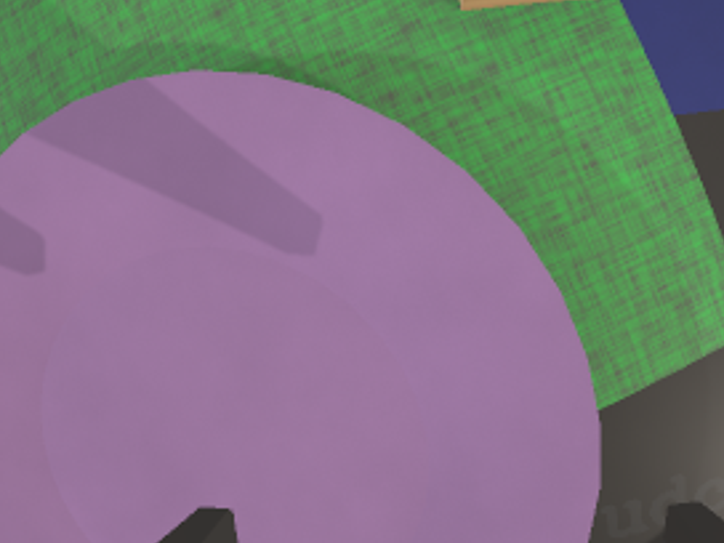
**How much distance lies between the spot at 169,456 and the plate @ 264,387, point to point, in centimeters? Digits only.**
4.4

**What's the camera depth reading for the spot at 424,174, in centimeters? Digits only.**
16.7

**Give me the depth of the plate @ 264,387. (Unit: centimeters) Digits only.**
19.3

